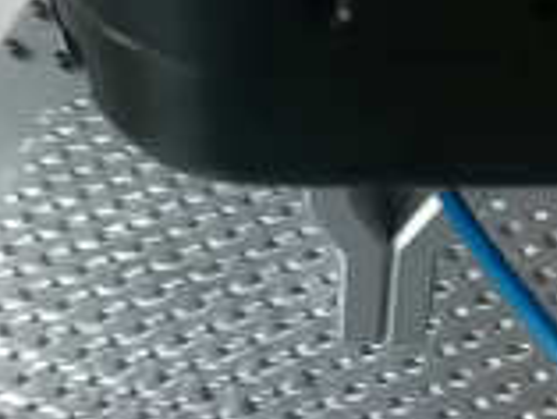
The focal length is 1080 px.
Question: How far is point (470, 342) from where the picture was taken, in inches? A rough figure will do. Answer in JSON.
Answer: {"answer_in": 18}

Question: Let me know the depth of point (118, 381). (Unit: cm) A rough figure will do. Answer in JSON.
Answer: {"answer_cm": 47}

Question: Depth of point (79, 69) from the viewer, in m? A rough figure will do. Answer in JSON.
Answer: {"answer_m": 0.58}

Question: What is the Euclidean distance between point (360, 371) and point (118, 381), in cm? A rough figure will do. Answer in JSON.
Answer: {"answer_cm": 10}

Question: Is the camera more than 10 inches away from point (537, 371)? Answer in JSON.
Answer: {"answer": true}

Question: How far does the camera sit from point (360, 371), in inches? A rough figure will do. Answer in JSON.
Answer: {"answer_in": 18}

